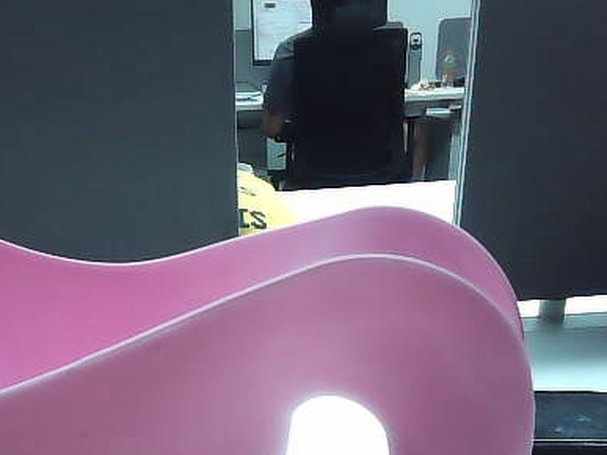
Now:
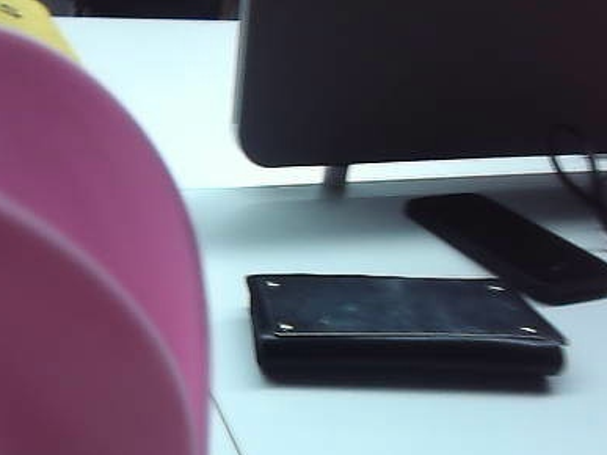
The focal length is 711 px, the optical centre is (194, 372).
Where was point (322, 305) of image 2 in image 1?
[554, 415]
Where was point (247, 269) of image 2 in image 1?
hidden
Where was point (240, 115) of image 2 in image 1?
hidden
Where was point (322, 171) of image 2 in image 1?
[538, 305]
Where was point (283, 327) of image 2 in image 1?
hidden
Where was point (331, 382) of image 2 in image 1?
out of view
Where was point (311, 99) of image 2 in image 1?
[524, 242]
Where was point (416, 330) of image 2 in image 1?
out of view
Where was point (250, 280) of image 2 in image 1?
hidden
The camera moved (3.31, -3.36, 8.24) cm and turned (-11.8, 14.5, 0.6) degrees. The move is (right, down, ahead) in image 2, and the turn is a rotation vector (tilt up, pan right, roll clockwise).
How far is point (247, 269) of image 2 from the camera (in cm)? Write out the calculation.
In image 1: hidden, so can't triangulate
Depth by eye ≈ 50.6 cm
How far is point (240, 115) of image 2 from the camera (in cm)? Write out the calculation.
In image 1: hidden, so can't triangulate
Depth by eye ≈ 57.1 cm
